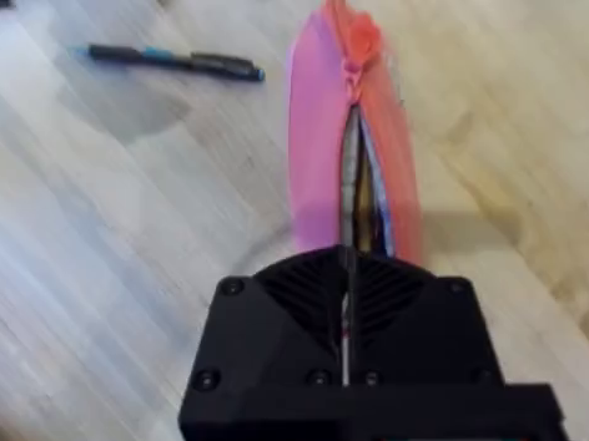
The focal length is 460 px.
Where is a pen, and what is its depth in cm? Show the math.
Position in the image: (228, 67)
Edges: (88, 47), (263, 72)
Size in pixels = sqrt((263 - 88)**2 + (72 - 47)**2) = 177 px
Physical size ~ 13.1 cm
Depth = focal length * physical size / size in pixels = 460 * 13.1 / 177 = 34.0 cm
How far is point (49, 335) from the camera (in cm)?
35.1
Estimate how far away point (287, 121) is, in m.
0.352
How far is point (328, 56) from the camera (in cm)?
25.0
